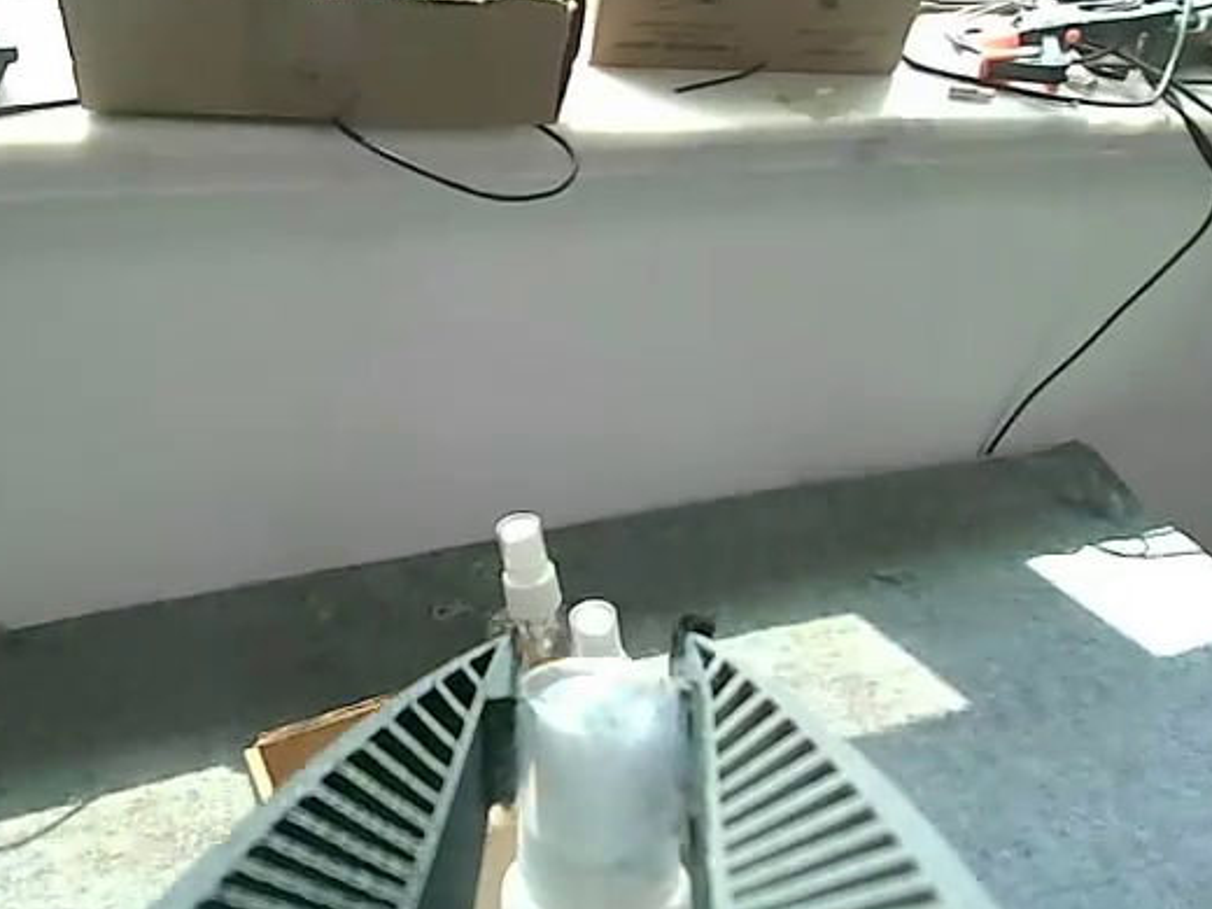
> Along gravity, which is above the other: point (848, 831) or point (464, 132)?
point (848, 831)
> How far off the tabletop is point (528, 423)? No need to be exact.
8 cm
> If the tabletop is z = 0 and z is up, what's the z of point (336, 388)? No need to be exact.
12 cm
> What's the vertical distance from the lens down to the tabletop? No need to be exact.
42 cm
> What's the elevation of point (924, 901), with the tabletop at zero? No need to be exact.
35 cm
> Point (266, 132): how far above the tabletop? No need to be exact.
26 cm
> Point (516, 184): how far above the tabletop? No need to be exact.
25 cm
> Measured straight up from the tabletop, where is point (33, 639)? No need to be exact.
0 cm
